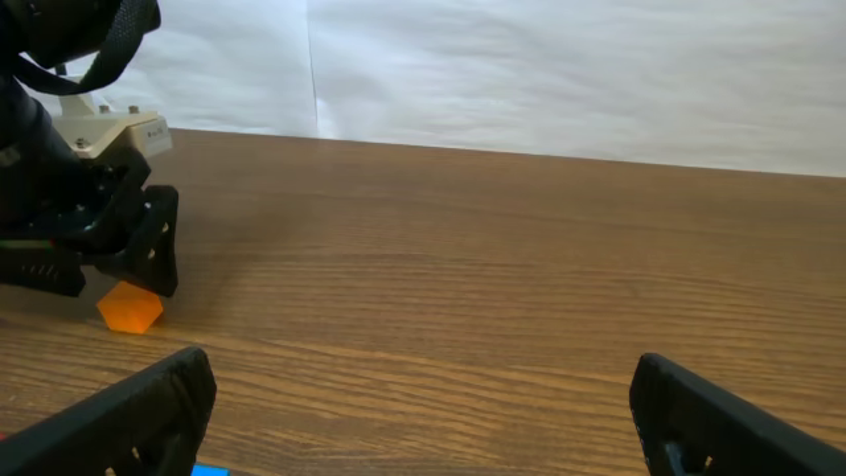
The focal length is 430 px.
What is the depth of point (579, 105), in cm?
57.4
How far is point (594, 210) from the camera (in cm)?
49.0
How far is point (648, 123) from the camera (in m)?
0.578
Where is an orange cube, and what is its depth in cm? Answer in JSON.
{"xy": [130, 307], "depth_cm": 31.0}
